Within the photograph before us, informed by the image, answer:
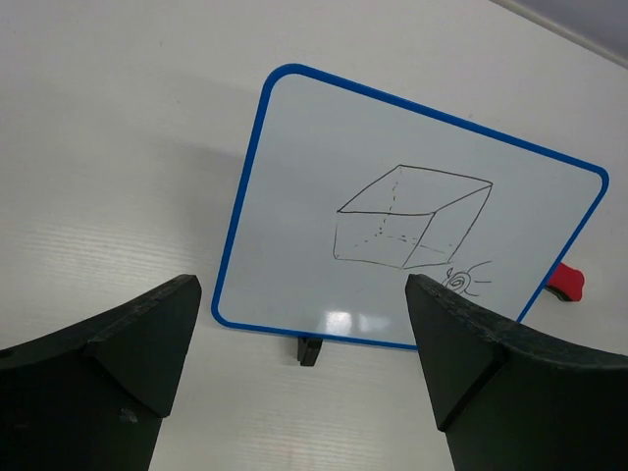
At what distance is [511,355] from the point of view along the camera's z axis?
72mm

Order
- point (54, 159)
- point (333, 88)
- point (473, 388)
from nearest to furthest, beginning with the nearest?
point (473, 388) → point (333, 88) → point (54, 159)

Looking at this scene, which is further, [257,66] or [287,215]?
[257,66]

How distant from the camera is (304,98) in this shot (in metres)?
0.25

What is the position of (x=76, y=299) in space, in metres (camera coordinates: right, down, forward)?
(-0.195, 0.048, 0.309)

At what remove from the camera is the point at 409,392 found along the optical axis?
0.39 metres

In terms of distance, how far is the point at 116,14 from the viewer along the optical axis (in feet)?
1.17

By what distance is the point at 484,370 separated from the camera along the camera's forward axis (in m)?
0.08

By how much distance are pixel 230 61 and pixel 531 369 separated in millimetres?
402

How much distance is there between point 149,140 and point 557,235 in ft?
1.24

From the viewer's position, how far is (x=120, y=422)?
0.300 ft

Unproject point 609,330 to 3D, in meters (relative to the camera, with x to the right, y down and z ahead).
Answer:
(0.386, 0.117, 0.500)

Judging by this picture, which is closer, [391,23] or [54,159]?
[54,159]

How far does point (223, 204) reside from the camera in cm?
36.0

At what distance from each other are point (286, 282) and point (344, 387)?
0.13 metres

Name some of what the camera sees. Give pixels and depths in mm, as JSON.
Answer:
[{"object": "whiteboard", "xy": [314, 177], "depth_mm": 274}, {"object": "red bone-shaped eraser", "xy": [566, 282], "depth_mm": 465}]

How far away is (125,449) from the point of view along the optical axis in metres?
0.09

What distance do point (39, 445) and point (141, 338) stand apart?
0.04m
